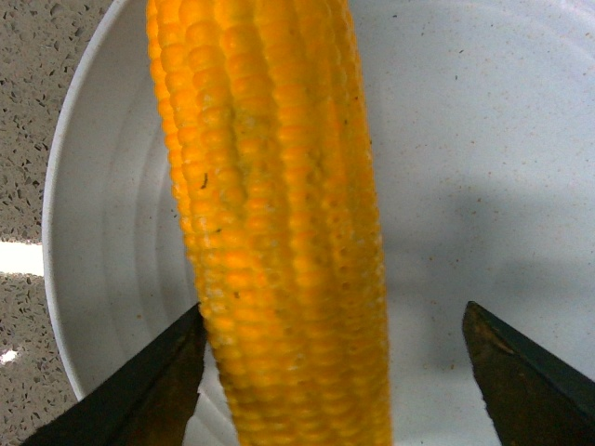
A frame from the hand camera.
Prompt: Which is at a greater distance from the camera, the surface at (514,54) or the surface at (346,418)?
Response: the surface at (514,54)

Prompt: What's the depth of the surface at (391,35) in this frame?
Response: 11.0 cm

Prompt: Find the depth of the surface at (72,254).
Response: 10.2 cm

Prompt: I'd like the distance from the camera to the surface at (538,199).
Response: 11.7 cm

Prompt: How far away does the surface at (566,323) sit from the point where this was shot?
Response: 12.3 cm

